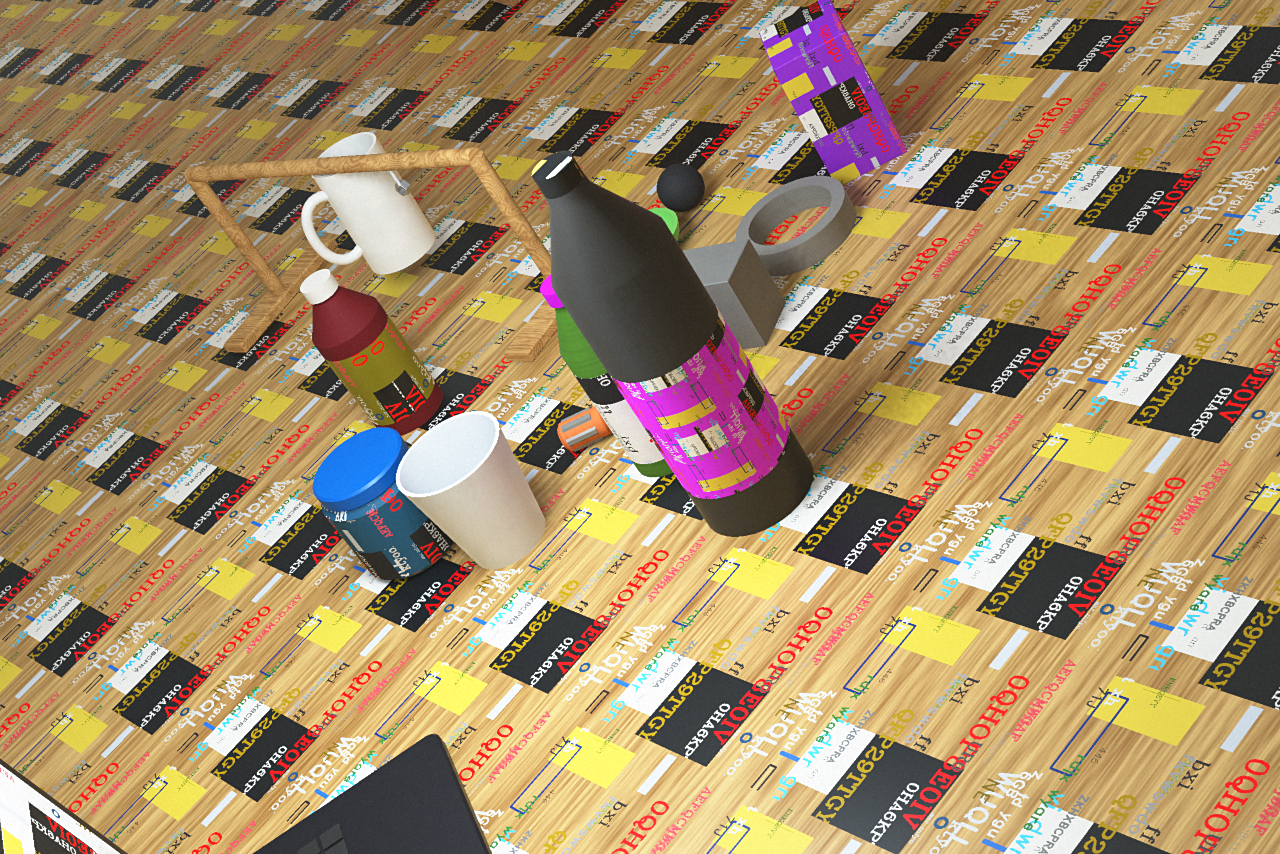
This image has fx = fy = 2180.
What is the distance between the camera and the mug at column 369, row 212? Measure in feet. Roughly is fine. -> about 7ft
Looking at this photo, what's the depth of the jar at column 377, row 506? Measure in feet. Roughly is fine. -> about 6ft
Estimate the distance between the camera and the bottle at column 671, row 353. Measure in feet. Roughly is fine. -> about 5ft
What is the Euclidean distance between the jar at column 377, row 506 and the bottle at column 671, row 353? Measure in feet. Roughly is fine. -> about 1ft
